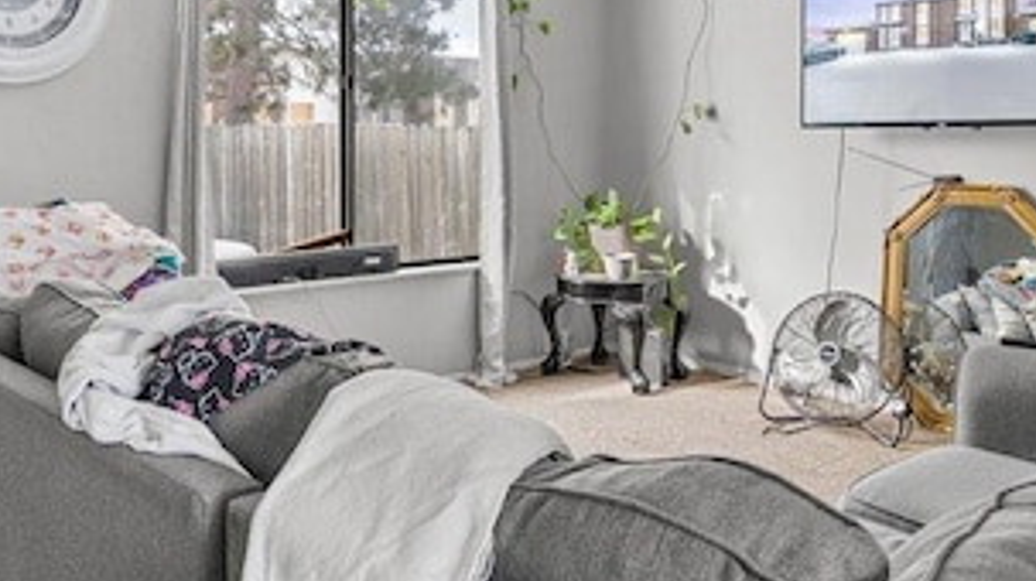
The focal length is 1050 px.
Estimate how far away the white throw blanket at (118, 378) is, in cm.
151.8
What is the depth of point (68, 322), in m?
1.847
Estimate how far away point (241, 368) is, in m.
1.474
